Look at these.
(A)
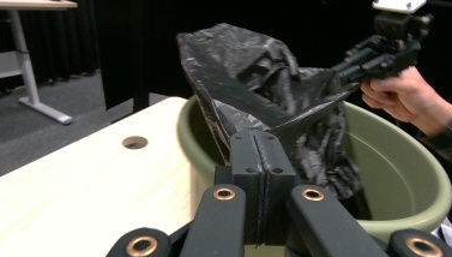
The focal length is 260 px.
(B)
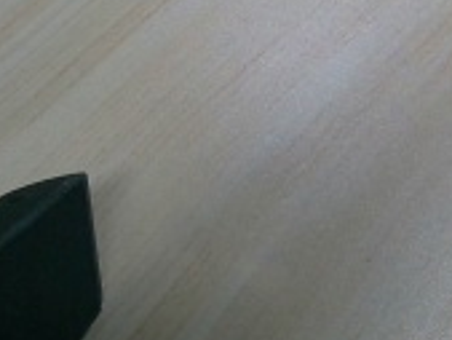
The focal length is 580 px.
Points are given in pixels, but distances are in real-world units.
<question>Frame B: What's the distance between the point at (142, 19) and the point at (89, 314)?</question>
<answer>6.5 centimeters</answer>
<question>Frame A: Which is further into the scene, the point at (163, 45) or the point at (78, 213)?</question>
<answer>the point at (163, 45)</answer>
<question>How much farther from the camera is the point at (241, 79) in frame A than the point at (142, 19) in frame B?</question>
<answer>6.4 centimeters</answer>
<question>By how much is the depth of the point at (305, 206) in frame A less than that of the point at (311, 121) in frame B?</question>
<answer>4.7 centimeters</answer>
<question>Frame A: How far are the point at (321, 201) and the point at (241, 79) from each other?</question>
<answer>13.7 centimeters</answer>
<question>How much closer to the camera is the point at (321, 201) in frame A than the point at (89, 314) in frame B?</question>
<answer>2.7 centimeters</answer>
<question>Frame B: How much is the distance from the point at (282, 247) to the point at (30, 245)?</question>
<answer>4.4 centimeters</answer>
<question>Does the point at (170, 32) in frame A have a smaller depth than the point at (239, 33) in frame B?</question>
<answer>no</answer>
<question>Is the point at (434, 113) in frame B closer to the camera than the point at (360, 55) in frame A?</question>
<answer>yes</answer>
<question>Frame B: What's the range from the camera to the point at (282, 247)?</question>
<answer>10.4 centimeters</answer>
